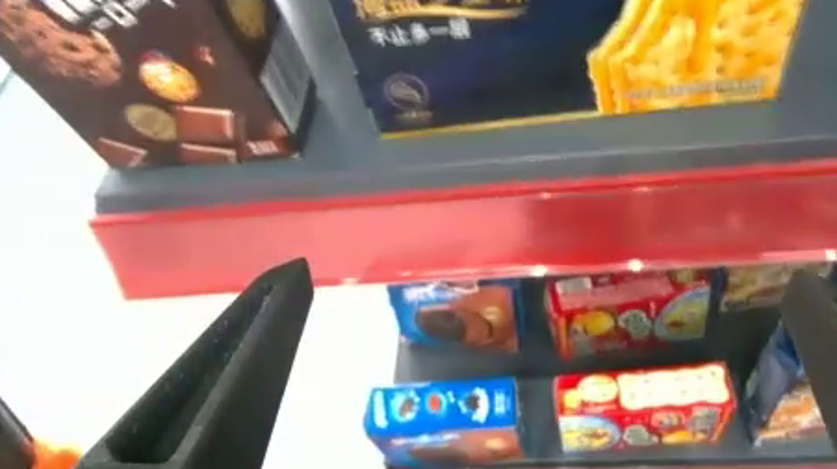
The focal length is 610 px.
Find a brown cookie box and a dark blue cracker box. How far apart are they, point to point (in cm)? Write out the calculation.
Brown cookie box: at (162, 62), depth ≈ 20.6 cm
Dark blue cracker box: at (444, 423), depth ≈ 51.1 cm
Difference in the image plane ≈ 18.8 cm
Depth difference = 51.1 - 20.6 = 30.5 cm
Straight-line distance = √(difference in the image plane² + depth difference²) = √(18.8² + 30.5²) = 35.8 cm
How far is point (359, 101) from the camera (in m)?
0.25
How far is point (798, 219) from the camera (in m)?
0.23
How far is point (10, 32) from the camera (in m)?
0.20
